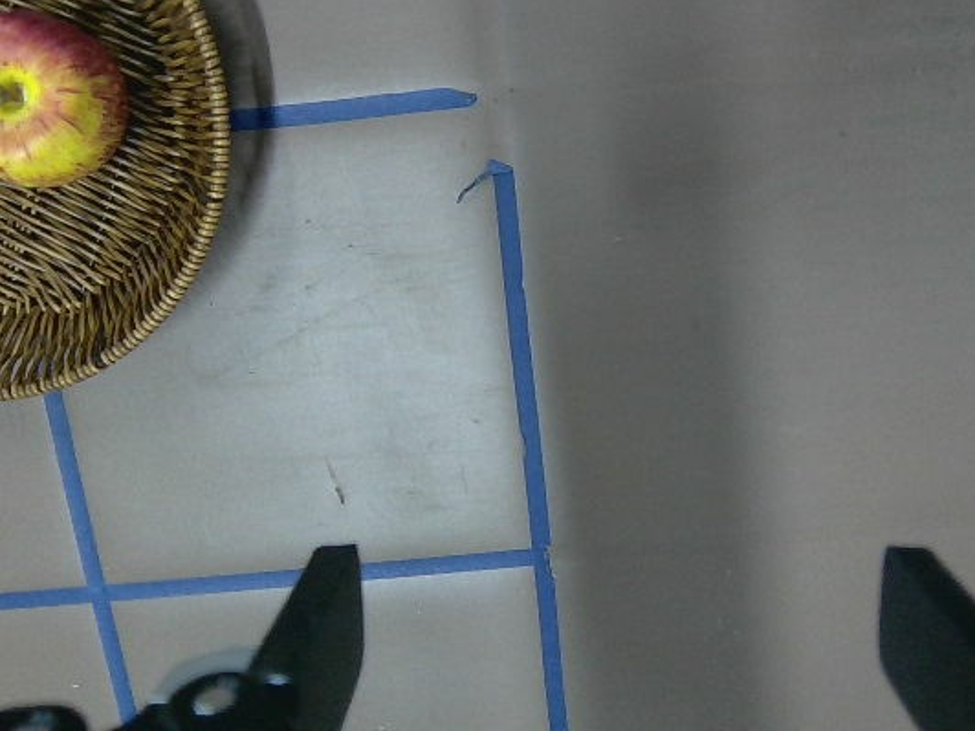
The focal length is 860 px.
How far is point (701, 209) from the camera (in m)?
0.411
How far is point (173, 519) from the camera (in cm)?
45.4
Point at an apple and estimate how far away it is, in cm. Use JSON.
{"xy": [33, 90], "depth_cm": 33.8}
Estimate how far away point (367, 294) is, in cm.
42.2
